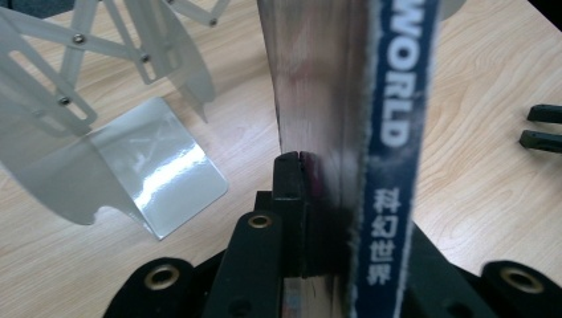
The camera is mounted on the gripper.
### what is distance of the spot at pixel column 536, row 233 to the camera
Answer in cm. No need to be exact.
32 cm

### From this vantage point, how far off is the spot at pixel column 227, row 285 in cm? No need to be exact.
5 cm

### I need to know: is the spot at pixel column 403, row 216 over 3 cm from the camera?
yes

### Tell me the distance from the viewpoint to the spot at pixel column 239, row 182. Answer in cm. No need to be exact.
30 cm

### How far does the spot at pixel column 25, row 28 lie from the point of view of this shot in cm? No need to be exact.
19 cm

### How much is the distance from the spot at pixel column 25, row 28 to the spot at pixel column 403, row 216 in cm? No need to be exact.
25 cm

